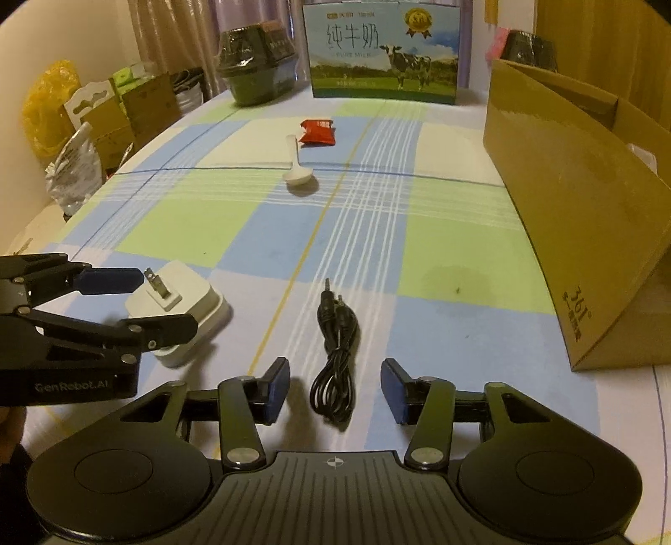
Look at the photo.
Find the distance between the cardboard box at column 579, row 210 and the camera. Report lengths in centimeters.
Roughly 15 cm.
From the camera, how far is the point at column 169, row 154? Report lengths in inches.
Roughly 17 in.
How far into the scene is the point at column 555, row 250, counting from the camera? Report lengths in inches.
Roughly 7 in.
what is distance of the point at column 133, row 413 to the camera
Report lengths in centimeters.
Roughly 7 cm.
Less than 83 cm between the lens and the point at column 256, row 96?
Yes.
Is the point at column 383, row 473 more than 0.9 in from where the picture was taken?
Yes.
